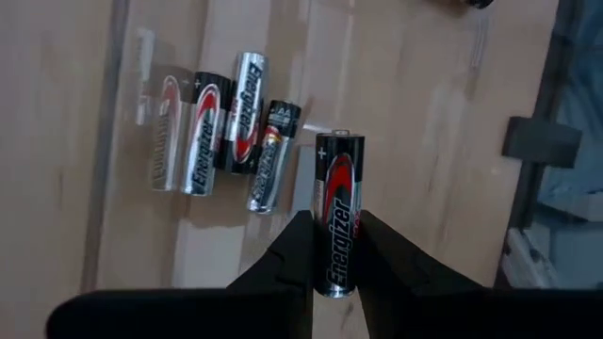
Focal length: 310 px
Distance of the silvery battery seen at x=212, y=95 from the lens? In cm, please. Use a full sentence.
The range from the camera to the silvery battery seen at x=212, y=95 is 12.1 cm.
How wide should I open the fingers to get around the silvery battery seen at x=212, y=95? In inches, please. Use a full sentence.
The span of the silvery battery seen at x=212, y=95 from edge to edge is 0.5 in.
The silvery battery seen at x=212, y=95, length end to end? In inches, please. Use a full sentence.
The longest measurement of the silvery battery seen at x=212, y=95 is around 1.9 in.
